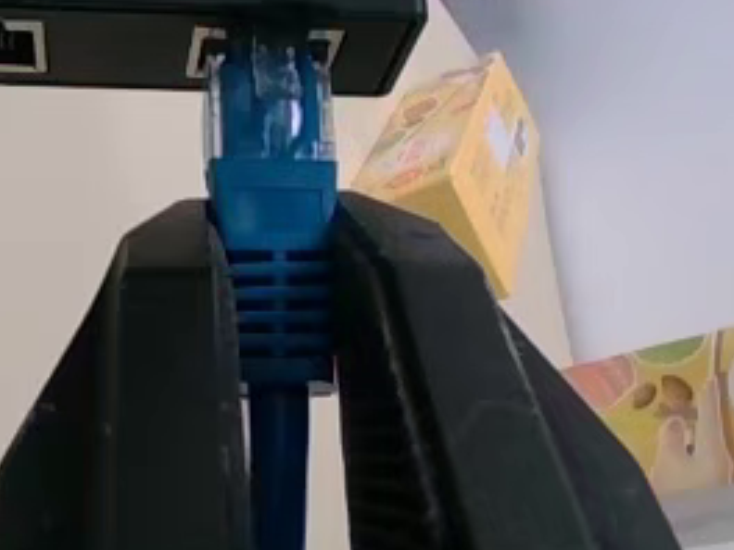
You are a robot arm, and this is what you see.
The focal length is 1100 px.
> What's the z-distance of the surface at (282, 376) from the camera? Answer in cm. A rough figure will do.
9
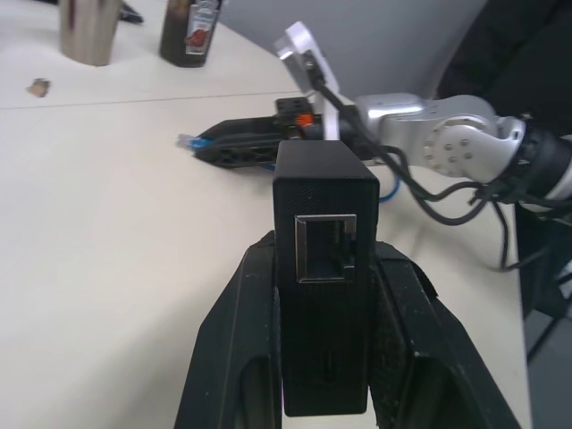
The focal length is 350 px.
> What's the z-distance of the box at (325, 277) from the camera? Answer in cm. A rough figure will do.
7
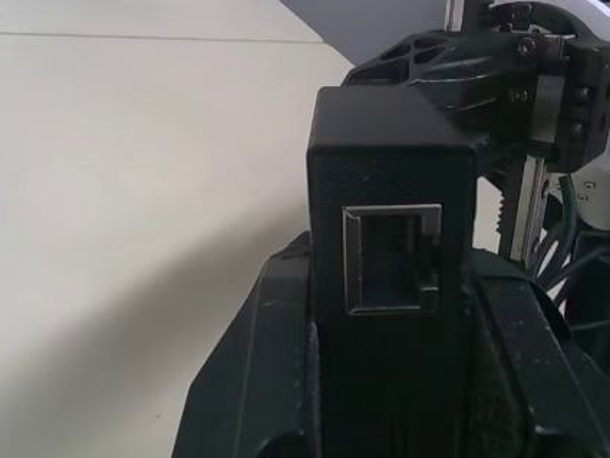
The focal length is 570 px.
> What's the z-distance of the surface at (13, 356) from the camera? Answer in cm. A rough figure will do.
19
